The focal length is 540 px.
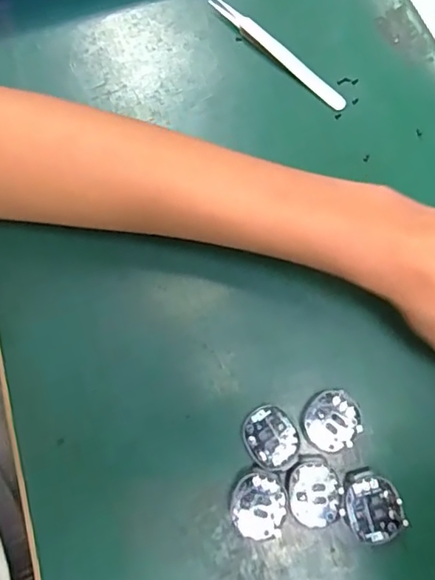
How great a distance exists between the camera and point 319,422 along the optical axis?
27.0 centimetres

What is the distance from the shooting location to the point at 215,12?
12.98 inches

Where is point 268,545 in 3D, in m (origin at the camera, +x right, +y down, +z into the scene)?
(0.024, 0.109, 0.268)

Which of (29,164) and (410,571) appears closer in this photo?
(29,164)

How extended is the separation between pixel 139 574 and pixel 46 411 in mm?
83

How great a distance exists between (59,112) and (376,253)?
0.507 ft

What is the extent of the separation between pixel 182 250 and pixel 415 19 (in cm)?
21.0

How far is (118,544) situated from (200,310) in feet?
0.362

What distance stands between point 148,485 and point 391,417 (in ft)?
0.395

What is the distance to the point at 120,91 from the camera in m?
0.322

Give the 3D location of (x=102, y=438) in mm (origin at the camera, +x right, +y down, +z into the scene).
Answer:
(-55, 67, 284)

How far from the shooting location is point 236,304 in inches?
11.46

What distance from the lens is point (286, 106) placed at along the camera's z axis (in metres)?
0.319

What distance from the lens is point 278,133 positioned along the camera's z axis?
319 millimetres

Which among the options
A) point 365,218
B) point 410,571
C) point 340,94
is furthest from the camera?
point 340,94

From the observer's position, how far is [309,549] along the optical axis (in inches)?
10.52

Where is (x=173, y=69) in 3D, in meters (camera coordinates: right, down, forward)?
(-0.027, -0.141, 0.323)

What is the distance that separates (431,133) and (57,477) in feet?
0.879

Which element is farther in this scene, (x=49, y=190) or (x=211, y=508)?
(x=211, y=508)

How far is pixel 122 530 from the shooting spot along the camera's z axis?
0.275 meters

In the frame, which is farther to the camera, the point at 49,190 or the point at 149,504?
the point at 149,504

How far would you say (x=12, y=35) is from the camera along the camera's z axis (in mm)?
337

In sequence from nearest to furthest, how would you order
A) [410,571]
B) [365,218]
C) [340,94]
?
[365,218]
[410,571]
[340,94]
